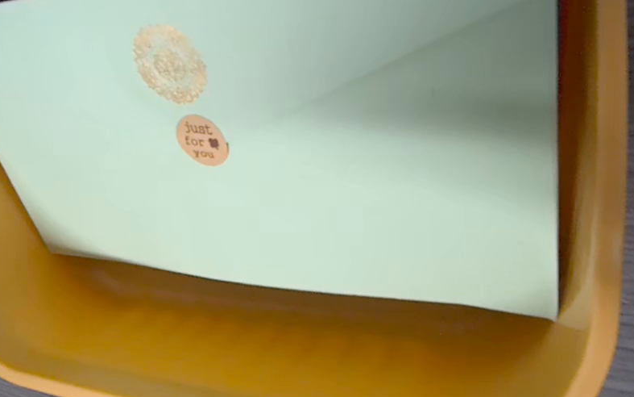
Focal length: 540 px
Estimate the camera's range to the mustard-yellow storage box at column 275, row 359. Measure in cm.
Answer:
20.0 centimeters
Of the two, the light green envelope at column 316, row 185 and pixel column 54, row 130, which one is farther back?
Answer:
pixel column 54, row 130
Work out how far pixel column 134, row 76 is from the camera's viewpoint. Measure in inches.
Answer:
7.0 inches
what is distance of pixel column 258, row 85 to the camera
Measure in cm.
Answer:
16.2 centimeters
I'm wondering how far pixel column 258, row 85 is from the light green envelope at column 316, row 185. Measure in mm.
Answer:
35 millimeters
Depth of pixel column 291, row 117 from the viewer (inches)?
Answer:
6.4 inches
